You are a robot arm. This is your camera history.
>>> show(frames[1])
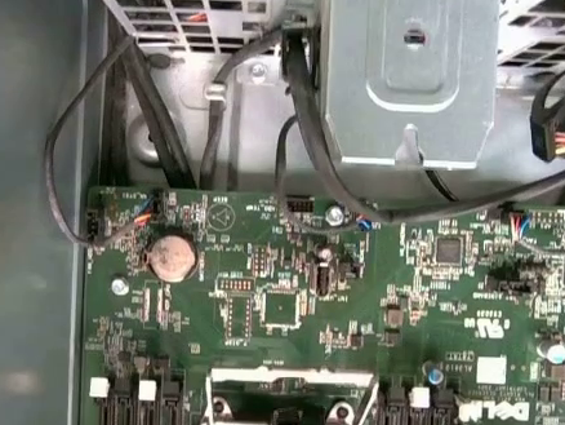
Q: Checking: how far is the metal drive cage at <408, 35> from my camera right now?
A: That's 147 mm.
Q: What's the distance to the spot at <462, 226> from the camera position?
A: It's 233 mm away.
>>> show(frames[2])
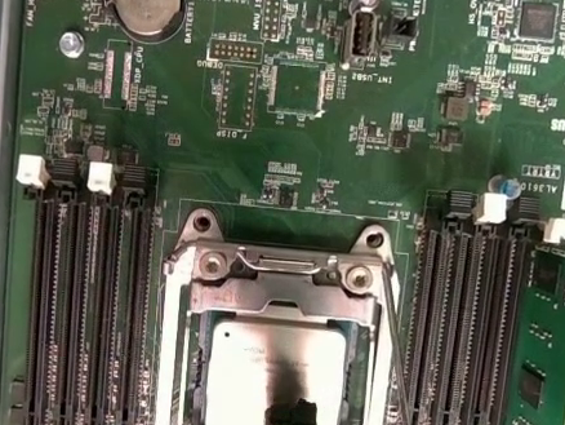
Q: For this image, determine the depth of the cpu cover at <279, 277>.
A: The cpu cover at <279, 277> sits about 160 mm away.
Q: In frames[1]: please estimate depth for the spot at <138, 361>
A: The spot at <138, 361> sits about 224 mm away.
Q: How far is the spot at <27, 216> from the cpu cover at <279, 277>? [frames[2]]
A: Approximately 82 mm.
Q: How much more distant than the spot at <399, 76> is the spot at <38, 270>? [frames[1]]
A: Around 35 mm deeper.
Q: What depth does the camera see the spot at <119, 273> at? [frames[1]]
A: Maybe 225 mm.
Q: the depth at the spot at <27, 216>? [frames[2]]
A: Looks like 158 mm.
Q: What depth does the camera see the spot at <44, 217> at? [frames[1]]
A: 185 mm or so.
